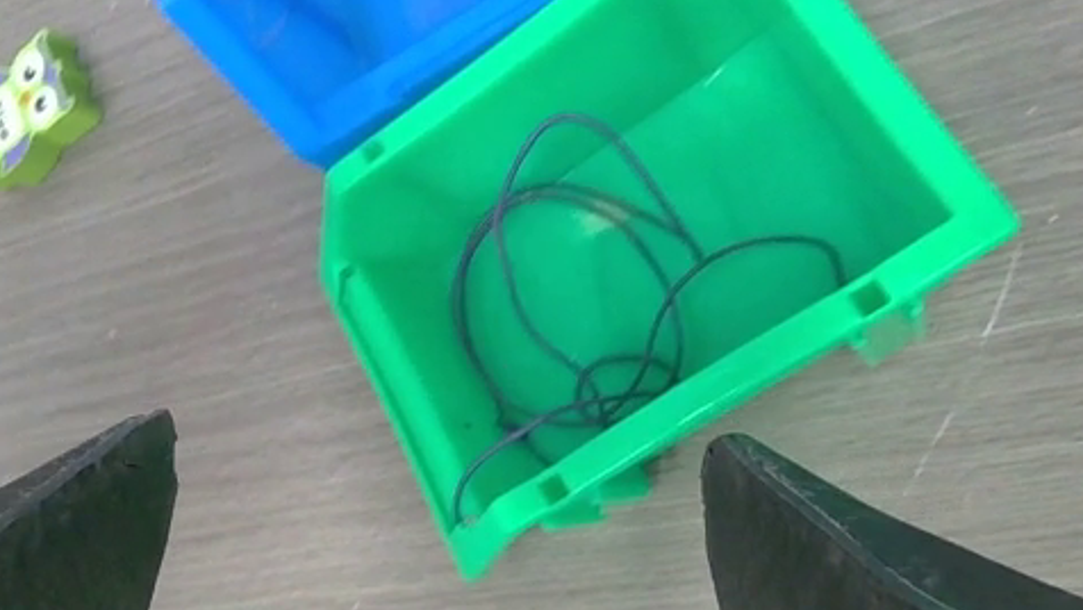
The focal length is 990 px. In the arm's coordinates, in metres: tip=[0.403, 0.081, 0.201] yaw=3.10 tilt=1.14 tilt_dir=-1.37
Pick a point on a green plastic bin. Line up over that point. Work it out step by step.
Green plastic bin: pixel (706, 46)
Where the gripper would land: (713, 492)
Gap right in the image ≈ 0.010 m
Gap up in the image ≈ 0.138 m
Image right, in the arm's axes = (cos(yaw), sin(yaw)) = (cos(3.10), sin(3.10)) = (-0.999, 0.042)
Image up, in the arm's axes = (-sin(yaw), cos(yaw)) = (-0.042, -0.999)
Move = gap right × image right + gap up × image up = 0.010 × (-0.999, 0.042) + 0.138 × (-0.042, -0.999) = (-0.016, -0.137) m
Goal = tip + move = (0.403, 0.081) + (-0.016, -0.137) = (0.387, -0.056) m
Length of the move = √((-0.016)² + (-0.137)²) = 0.138 m
Lined up before the move (within 0.02 m)? 0.138 ≥ 0.02, so no
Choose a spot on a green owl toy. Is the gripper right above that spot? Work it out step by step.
Green owl toy: pixel (35, 110)
Where the gripper would land: (713, 492)
Gap right in the image ≈ -0.292 m
Gap up in the image ≈ 0.174 m
Image right, in the arm's axes = (cos(yaw), sin(yaw)) = (cos(3.10), sin(3.10)) = (-0.999, 0.042)
Image up, in the arm's axes = (-sin(yaw), cos(yaw)) = (-0.042, -0.999)
Move = gap right × image right + gap up × image up = -0.292 × (-0.999, 0.042) + 0.174 × (-0.042, -0.999) = (0.284, -0.186) m
Goal = tip + move = (0.403, 0.081) + (0.284, -0.186) = (0.687, -0.105) m
Length of the move = √(0.284² + (-0.186)²) = 0.339 m
Lined up (within 0.02 m)? 0.339 ≥ 0.02, so no
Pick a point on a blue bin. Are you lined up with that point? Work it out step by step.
Blue bin: pixel (331, 30)
Where the gripper would land: (713, 492)
Gap right in the image ≈ -0.128 m
Gap up in the image ≈ 0.173 m
Image right, in the arm's axes = (cos(yaw), sin(yaw)) = (cos(3.10), sin(3.10)) = (-0.999, 0.042)
Image up, in the arm's axes = (-sin(yaw), cos(yaw)) = (-0.042, -0.999)
Move = gap right × image right + gap up × image up = -0.128 × (-0.999, 0.042) + 0.173 × (-0.042, -0.999) = (0.121, -0.178) m
Goal = tip + move = (0.403, 0.081) + (0.121, -0.178) = (0.524, -0.097) m
Length of the move = √(0.121² + (-0.178)²) = 0.215 m
Lined up (within 0.02 m)? 0.215 ≥ 0.02, so no
